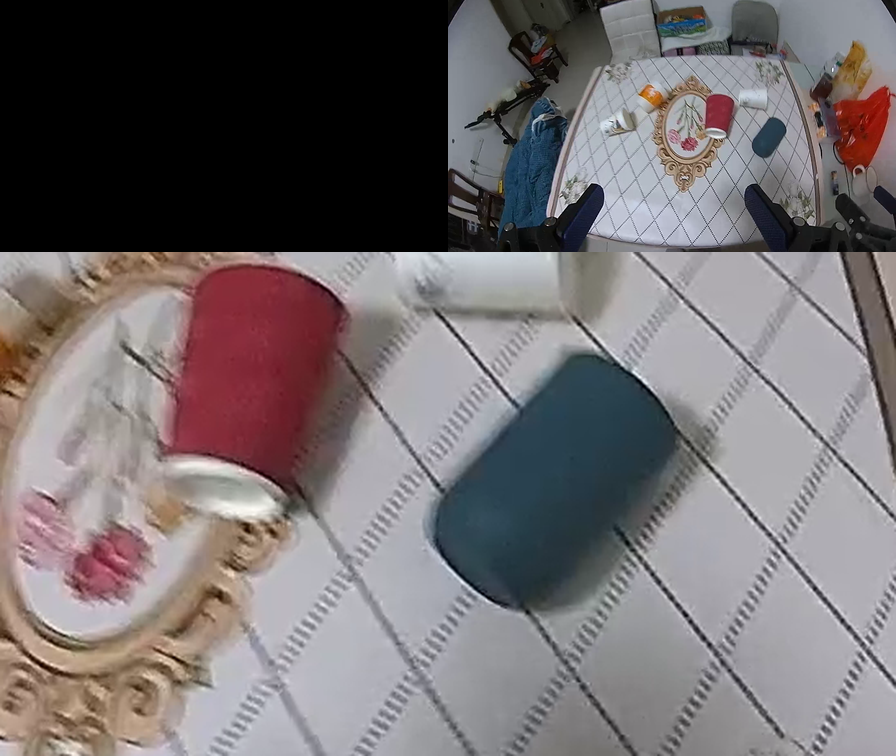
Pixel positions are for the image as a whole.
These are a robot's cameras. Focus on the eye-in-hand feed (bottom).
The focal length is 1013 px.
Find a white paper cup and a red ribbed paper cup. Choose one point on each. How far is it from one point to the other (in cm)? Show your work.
White paper cup: pixel (488, 252), depth: about 50.0 cm
Red ribbed paper cup: pixel (251, 388), depth: about 45.9 cm
Gap across the image: about 13.2 cm
Depth gap = 50.0 - 45.9 = 4.1 cm
Distance = sqrt(gap across the image^2 + depth gap^2) = sqrt(13.2^2 + 4.1^2) = 13.8 cm
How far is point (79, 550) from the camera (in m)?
0.50
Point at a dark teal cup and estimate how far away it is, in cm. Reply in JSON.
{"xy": [556, 481], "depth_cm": 42.6}
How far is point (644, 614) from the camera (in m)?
0.46
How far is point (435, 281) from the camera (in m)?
0.52
